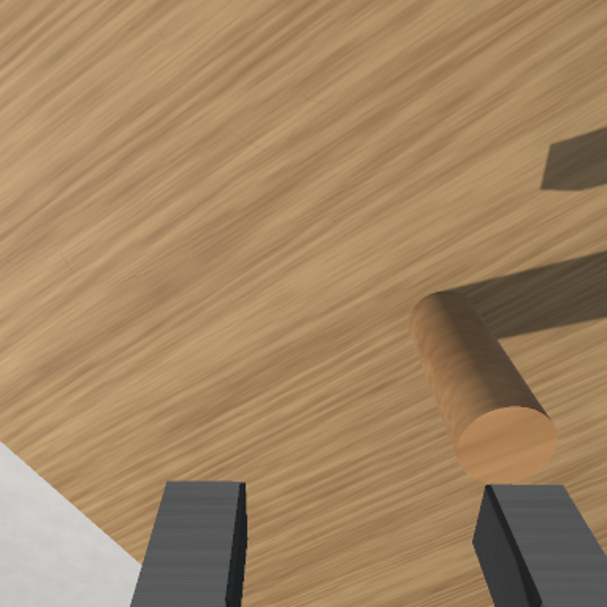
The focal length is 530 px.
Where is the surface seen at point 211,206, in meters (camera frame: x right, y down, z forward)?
(-0.035, -0.037, 0.203)

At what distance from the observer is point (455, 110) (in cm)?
18.9

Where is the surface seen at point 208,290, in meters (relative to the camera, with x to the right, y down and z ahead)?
(-0.039, -0.005, 0.219)

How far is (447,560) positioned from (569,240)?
7.30 inches

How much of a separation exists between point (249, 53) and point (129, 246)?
0.085 metres

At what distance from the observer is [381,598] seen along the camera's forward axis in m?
0.304

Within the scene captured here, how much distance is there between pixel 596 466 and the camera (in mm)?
262

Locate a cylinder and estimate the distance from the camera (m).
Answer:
(479,392), 0.159 m

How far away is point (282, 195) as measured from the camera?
20.2 centimetres

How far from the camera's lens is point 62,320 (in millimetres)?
224

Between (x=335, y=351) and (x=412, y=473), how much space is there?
8.1cm

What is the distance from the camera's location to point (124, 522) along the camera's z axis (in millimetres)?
276

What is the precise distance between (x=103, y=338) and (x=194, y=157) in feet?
0.291

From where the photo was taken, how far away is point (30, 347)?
9.05 inches

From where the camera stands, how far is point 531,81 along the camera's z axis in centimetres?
18.5
